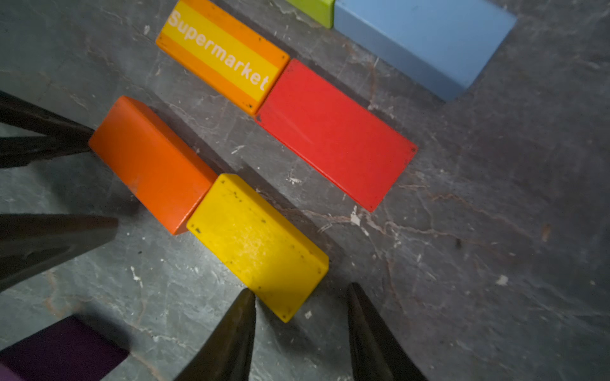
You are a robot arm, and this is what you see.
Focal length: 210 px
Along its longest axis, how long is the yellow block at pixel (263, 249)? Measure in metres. The span of the yellow block at pixel (263, 249) along its longest direction is 0.059 meters.
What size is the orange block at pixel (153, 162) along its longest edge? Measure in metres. Based on the photo, the length of the orange block at pixel (153, 162) is estimated at 0.059 meters.
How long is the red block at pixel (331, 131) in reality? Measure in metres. The longest side of the red block at pixel (331, 131) is approximately 0.059 meters.
